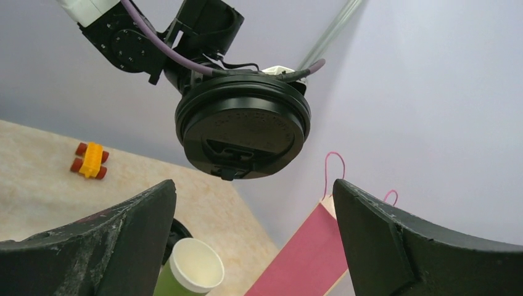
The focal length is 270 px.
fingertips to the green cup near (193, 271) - 33 cm
